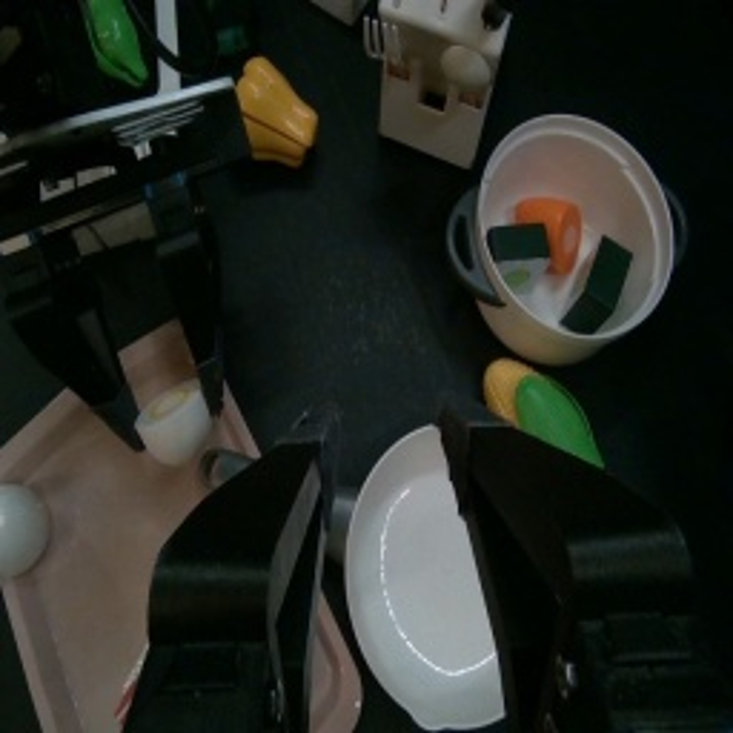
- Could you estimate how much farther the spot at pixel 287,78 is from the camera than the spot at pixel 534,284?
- Around 6.7 centimetres
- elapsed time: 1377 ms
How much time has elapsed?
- 1377 ms
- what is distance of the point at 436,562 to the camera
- Around 28.4 centimetres
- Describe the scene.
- Two black robot grippers work over a dark surface scattered with what look like toy foods and kitchen items. A white pot on the right holds an orange piece and some dark green and white pieces, and a white pan sits near the bottom. On the left, a pinkish tray lies beneath one of the grippers.
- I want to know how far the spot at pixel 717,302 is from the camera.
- Around 33.8 centimetres
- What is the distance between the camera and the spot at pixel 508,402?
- Around 29.1 centimetres
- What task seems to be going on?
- Picking up and sorting toy food
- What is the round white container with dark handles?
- It is a pot, probably a toy one.
